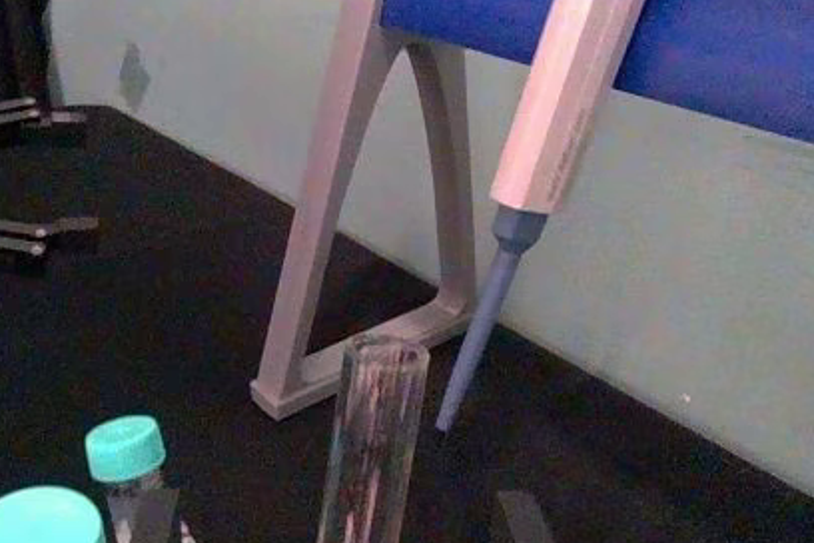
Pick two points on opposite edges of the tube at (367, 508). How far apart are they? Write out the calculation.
True size ≈ 1.7 cm
Edges: (325, 503), (404, 514)
Apparent size = √((404 - 325)² + (514 - 503)²) = 80 px
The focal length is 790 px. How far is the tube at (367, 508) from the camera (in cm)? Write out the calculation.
Distance = focal length × true size / apparent size = 790 × 1.7 / 80 = 16.8 cm
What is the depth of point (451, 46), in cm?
39.2
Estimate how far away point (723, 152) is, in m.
0.37
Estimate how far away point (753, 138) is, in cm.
36.1
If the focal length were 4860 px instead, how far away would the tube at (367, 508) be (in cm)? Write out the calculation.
Distance = focal length × true size / apparent size = 4860 × 1.7 / 80 = 103.3 cm
